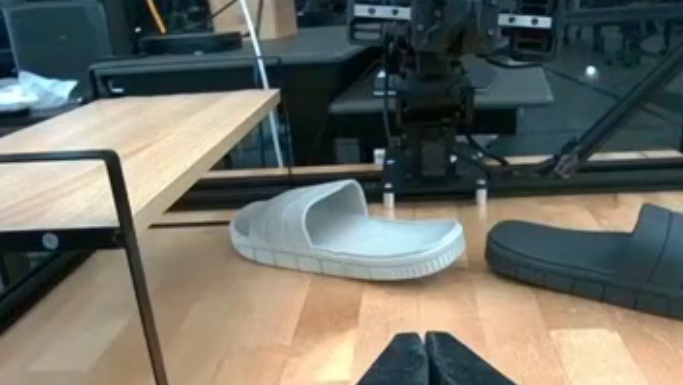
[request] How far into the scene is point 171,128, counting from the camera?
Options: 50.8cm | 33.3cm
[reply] 50.8cm
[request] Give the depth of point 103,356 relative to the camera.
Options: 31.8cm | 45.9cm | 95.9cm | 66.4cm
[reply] 45.9cm
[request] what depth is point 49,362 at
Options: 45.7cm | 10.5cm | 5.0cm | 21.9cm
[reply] 45.7cm
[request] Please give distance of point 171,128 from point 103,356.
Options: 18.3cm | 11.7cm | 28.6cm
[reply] 18.3cm
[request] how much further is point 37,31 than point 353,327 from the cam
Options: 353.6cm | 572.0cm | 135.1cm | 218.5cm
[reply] 218.5cm
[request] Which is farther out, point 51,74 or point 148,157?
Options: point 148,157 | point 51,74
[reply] point 51,74
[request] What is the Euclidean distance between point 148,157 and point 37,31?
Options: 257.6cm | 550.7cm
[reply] 257.6cm
